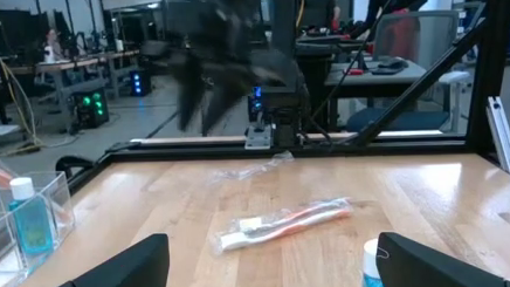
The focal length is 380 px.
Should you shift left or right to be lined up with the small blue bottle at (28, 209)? left
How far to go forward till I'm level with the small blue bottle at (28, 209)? approximately 277 mm
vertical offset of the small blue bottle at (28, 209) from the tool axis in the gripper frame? 115 mm down
